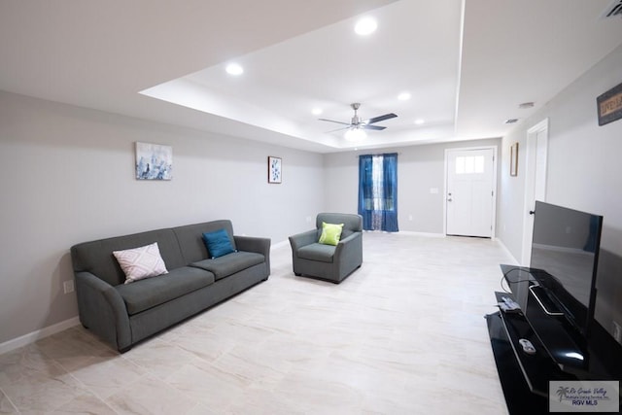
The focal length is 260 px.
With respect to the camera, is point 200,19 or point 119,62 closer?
point 200,19

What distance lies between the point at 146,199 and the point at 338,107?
3.08 meters

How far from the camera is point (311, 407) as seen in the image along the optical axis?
5.46 ft

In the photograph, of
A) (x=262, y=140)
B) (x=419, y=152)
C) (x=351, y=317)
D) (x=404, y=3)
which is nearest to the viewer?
(x=404, y=3)

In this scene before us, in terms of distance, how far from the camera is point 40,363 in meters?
2.13

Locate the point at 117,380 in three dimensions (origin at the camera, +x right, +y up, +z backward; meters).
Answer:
(-1.42, -1.27, -1.93)

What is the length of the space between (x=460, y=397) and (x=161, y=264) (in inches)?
117

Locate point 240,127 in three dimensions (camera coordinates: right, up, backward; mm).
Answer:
(-1083, 1225, -4043)

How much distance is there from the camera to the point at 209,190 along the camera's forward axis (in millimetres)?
4230

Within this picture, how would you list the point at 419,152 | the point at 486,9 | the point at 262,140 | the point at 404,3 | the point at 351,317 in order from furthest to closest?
the point at 419,152, the point at 262,140, the point at 351,317, the point at 404,3, the point at 486,9

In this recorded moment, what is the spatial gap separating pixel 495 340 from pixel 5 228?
4.32 m

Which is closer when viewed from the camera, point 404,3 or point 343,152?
point 404,3

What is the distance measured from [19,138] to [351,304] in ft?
11.9

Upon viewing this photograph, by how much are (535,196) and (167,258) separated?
194 inches

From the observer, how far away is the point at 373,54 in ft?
8.36

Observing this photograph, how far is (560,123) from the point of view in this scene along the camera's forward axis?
106 inches

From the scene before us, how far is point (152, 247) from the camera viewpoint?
2996 mm

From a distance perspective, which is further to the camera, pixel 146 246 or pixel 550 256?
pixel 146 246

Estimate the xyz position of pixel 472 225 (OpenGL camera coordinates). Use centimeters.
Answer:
(385, -44, -625)

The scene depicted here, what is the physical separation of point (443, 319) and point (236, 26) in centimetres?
305

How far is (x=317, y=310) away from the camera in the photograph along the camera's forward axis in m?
2.93

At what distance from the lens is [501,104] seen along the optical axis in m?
3.21

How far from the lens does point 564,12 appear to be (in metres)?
1.44
